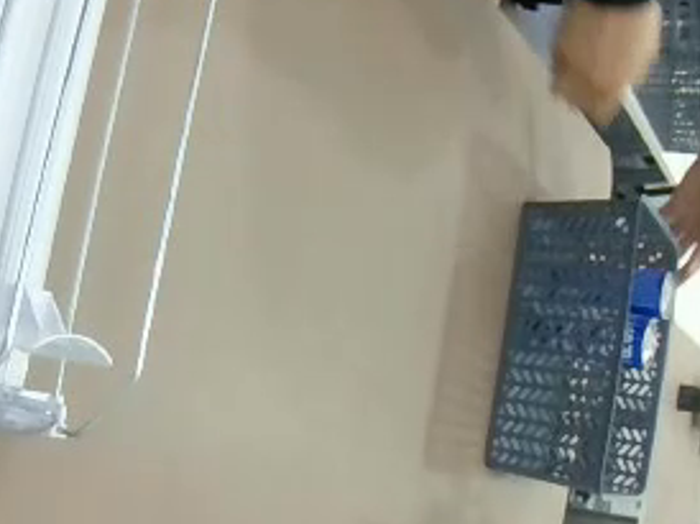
[INFO] camera depth of pixel (647, 517) (centimetres): 239
[INFO] pixel (453, 512) or pixel (167, 118) in front: pixel (167, 118)
[INFO] pixel (558, 290) distance from viewpoint (centimetres): 92
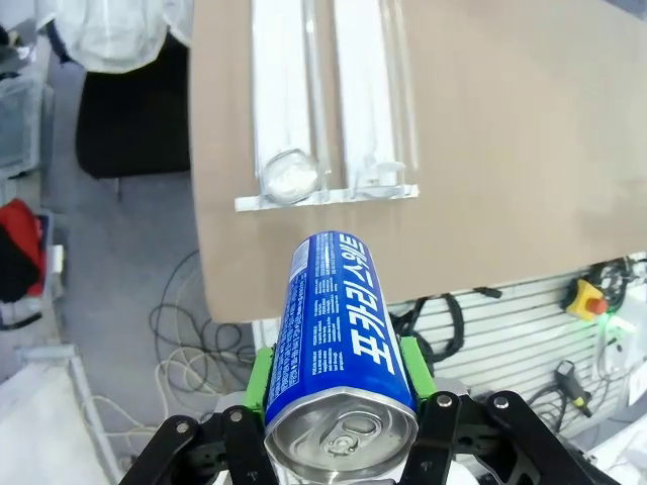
[INFO] camera depth of pixel (363, 373) (centimetres): 10
[INFO] pixel (178, 409) or pixel (273, 249) in front: pixel (273, 249)
[INFO] pixel (474, 90) distance from viewpoint (centimetres): 50
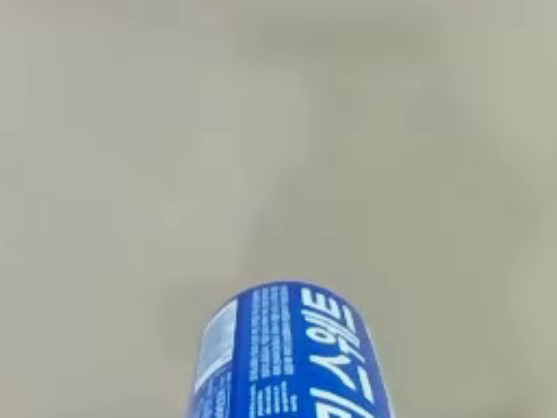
[INFO] camera depth of pixel (423, 219) (centimetres): 35
[INFO] pixel (7, 317) distance from viewpoint (centimetres): 35
